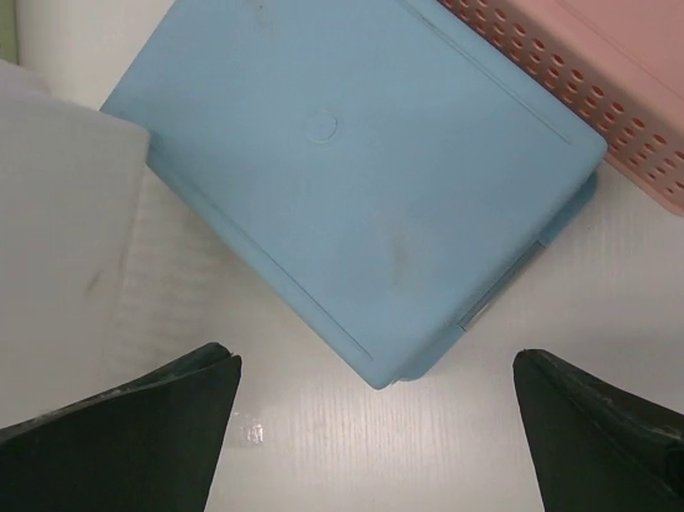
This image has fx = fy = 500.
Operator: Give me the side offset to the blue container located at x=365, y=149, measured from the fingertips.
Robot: About 1.0 cm to the left, I think.
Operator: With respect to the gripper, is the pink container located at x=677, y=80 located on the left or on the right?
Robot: Hmm, right.
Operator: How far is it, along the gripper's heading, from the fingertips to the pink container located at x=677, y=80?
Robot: Still 15.7 cm.
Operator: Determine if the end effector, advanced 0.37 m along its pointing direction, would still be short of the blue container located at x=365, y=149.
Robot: Nope.
